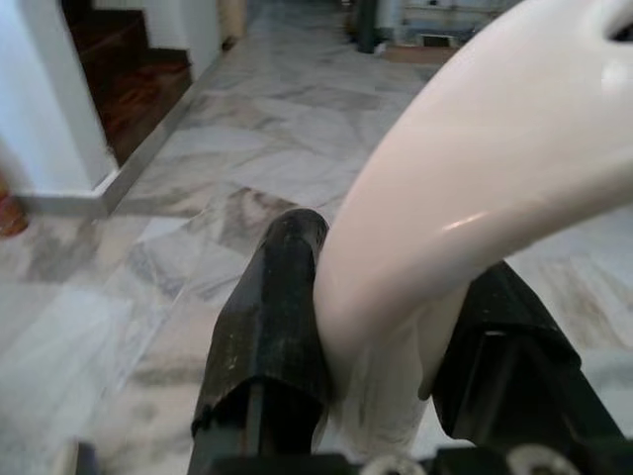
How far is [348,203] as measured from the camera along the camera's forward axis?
0.07 metres

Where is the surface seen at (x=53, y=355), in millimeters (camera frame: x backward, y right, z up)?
(-931, -614, -292)

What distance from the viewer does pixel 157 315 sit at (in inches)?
40.18

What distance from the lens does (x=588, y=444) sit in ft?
0.20

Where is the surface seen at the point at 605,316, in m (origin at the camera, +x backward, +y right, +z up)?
(-1.041, 0.754, -0.224)

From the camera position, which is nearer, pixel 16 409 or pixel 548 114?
pixel 548 114

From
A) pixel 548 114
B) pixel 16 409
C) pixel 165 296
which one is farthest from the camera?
pixel 165 296

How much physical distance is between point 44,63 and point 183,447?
979 millimetres

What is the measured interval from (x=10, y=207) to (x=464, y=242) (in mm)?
1485

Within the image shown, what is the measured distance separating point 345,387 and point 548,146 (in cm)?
4.9

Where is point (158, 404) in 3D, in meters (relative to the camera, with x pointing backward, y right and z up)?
(-0.855, -0.339, -0.373)

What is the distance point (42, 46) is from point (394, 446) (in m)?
1.27

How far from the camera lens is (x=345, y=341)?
61 mm

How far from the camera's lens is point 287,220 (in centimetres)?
8.7

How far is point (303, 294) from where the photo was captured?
65 millimetres

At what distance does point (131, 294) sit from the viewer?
1.07 m

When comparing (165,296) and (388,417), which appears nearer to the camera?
(388,417)

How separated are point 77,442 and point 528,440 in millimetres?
973

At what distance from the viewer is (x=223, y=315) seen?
68mm

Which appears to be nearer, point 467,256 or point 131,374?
point 467,256

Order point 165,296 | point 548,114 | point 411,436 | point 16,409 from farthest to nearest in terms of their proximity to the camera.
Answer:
1. point 165,296
2. point 16,409
3. point 411,436
4. point 548,114

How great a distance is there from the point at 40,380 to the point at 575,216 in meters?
1.11

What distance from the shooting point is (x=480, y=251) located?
0.07 meters
